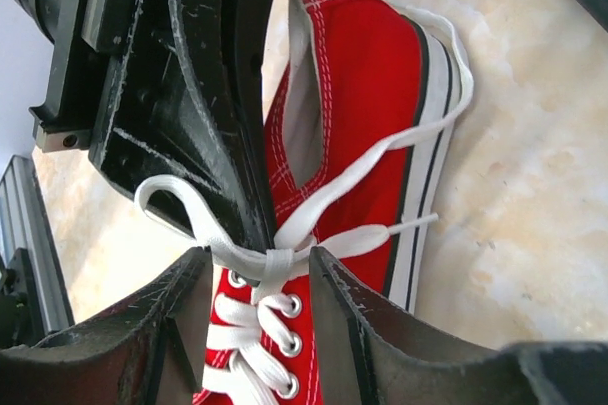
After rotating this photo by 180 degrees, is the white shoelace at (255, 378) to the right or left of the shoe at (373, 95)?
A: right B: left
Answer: A
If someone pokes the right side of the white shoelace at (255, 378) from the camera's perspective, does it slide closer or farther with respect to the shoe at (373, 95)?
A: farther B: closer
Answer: A
